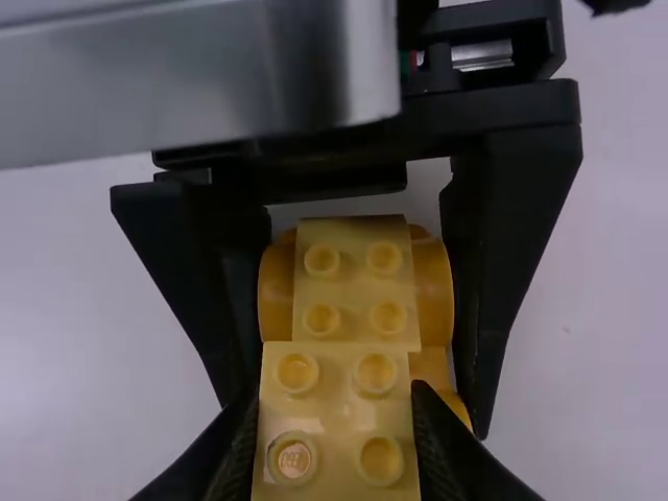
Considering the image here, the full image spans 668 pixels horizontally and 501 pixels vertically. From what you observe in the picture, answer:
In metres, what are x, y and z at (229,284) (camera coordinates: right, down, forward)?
(-0.026, 0.007, 0.100)

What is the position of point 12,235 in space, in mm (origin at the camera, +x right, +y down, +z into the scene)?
(-135, -8, 169)

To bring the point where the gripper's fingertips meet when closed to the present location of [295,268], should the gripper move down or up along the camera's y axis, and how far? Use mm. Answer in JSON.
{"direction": "up", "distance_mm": 31}

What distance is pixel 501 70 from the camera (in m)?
0.089

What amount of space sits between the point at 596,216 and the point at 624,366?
0.191 feet

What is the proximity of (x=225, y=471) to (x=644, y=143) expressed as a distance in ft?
0.663

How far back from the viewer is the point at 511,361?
13.5 cm

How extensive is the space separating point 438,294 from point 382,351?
0.024 m

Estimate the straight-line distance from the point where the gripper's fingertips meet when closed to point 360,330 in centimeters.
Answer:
1.8

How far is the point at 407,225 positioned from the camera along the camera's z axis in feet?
0.368

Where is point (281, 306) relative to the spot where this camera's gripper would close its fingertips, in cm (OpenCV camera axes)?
(-1.4, -2.2, 1.0)

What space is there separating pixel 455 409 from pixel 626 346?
0.077m

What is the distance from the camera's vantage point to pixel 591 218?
158mm

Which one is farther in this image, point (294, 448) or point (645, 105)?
point (645, 105)

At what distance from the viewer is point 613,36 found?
0.204 meters

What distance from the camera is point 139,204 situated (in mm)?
88

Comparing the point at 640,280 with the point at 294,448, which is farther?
the point at 640,280

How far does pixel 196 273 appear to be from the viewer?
0.095m

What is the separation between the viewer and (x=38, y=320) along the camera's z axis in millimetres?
151

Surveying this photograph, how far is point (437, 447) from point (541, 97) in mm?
67

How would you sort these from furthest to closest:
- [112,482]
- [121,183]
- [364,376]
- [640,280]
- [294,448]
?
[121,183]
[640,280]
[112,482]
[364,376]
[294,448]

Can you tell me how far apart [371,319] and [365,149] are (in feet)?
0.130

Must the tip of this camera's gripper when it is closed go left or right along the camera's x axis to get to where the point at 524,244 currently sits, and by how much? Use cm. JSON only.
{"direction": "right", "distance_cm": 3.9}

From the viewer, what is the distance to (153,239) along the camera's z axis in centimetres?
9.1

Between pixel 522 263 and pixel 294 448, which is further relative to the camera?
pixel 522 263

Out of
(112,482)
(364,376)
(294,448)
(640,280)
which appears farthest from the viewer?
(640,280)

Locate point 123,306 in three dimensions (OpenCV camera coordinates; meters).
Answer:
(-0.079, 0.019, 0.152)
